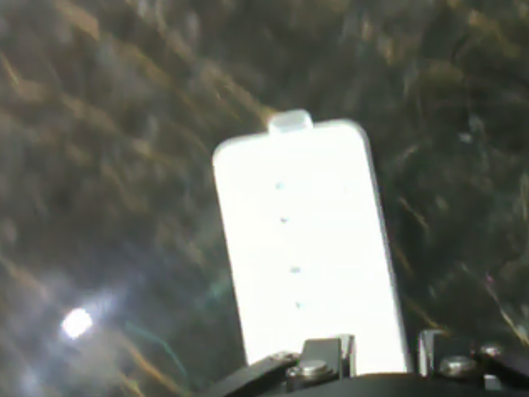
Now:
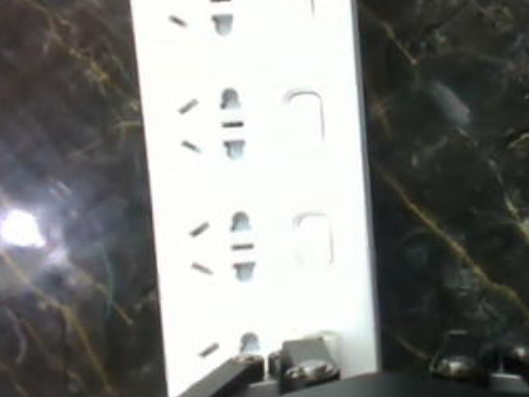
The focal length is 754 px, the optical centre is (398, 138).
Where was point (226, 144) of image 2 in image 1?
[299, 304]
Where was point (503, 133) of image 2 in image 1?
[493, 264]
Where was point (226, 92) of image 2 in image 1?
[295, 267]
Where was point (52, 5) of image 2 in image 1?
[165, 210]
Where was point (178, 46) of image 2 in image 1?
[259, 239]
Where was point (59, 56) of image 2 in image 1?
[173, 245]
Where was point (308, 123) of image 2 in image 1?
[354, 282]
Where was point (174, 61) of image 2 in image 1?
[258, 250]
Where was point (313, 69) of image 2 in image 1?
[354, 244]
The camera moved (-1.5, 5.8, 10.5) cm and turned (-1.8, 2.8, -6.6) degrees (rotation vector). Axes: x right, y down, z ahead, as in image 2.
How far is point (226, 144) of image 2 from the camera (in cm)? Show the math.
In image 1: (299, 304)
Lens distortion: small
With the camera's turn undone = (299, 304) rotated by (1.8, -2.8, 6.6) degrees = (245, 266)
Shift in y = 266 - 144 = 122 px
Pixels from centre = 266 - 138 = 128 px
Depth = (focal length · move down - pixels from centre · move ahead) / shift = (754 · 5.8 - 128 · 10.5) / 122 = (4373.2 - 1344) / 122 = 3029.2 / 122 = 24.8 cm
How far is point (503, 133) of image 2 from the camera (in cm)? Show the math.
In image 1: (493, 264)
Lens distortion: small
With the camera's turn undone = (493, 264) rotated by (1.8, -2.8, 6.6) degrees = (442, 247)
Shift in y = 247 - 133 = 114 px
Pixels from centre = 247 - 138 = 109 px
Depth = (focal length · move down - pixels from centre · move ahead) / shift = (754 · 5.8 - 109 · 10.5) / 114 = (4373.2 - 1144.5) / 114 = 3228.7 / 114 = 28.3 cm
